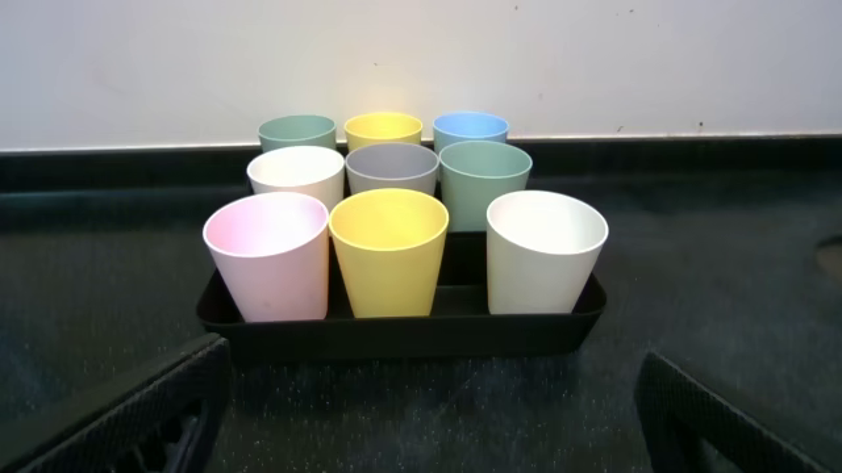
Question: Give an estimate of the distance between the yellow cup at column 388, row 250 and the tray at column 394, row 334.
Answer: about 61 mm

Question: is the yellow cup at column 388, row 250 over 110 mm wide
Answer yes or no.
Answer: no

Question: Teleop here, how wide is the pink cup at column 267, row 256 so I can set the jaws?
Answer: about 67 mm

